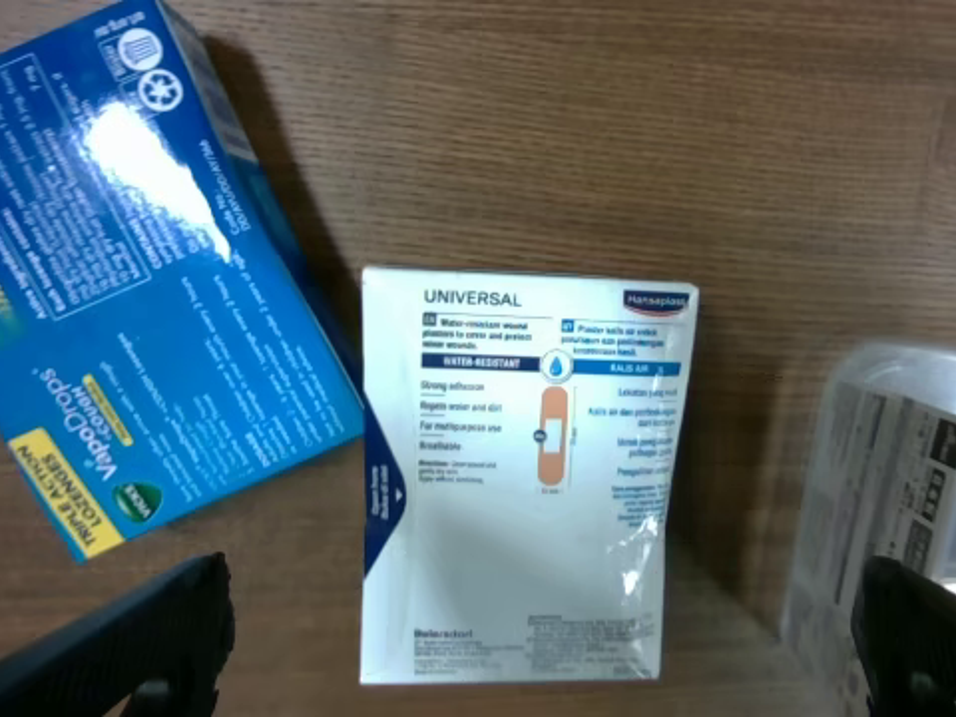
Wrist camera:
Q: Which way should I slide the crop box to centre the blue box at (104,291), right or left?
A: left
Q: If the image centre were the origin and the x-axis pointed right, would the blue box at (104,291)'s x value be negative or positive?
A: negative
